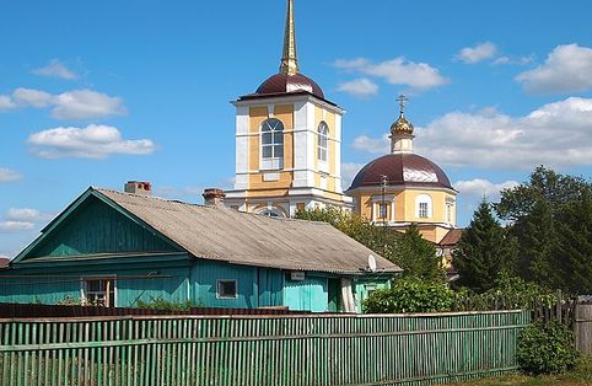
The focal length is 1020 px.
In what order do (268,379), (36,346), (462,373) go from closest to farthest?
(36,346), (268,379), (462,373)

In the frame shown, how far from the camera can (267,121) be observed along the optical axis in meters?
75.8

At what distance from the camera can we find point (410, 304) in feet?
71.6

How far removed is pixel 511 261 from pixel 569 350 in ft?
162

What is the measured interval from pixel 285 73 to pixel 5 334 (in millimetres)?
67129

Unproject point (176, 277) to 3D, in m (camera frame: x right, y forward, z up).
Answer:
(-3.31, 28.20, -2.32)

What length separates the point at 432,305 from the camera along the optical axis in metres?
21.5

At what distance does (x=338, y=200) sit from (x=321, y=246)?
136ft

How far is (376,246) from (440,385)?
33908 mm

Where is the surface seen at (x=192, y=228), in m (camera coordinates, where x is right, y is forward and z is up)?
(-3.04, 29.91, -1.03)

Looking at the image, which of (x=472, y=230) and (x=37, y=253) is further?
(x=472, y=230)

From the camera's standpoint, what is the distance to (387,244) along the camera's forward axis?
54.8 meters

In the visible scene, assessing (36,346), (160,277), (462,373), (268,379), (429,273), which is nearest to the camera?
(36,346)

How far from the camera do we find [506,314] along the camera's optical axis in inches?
865

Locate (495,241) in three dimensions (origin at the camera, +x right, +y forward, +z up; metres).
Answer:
(13.59, 69.44, -3.30)

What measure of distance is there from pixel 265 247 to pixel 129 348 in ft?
54.9

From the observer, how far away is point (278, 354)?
1613 centimetres

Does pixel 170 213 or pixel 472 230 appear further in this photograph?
pixel 472 230

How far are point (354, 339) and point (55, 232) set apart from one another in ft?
51.1

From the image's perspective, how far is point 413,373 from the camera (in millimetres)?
19039

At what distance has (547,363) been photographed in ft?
72.2

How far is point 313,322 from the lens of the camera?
16799 mm

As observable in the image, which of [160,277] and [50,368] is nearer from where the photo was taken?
[50,368]
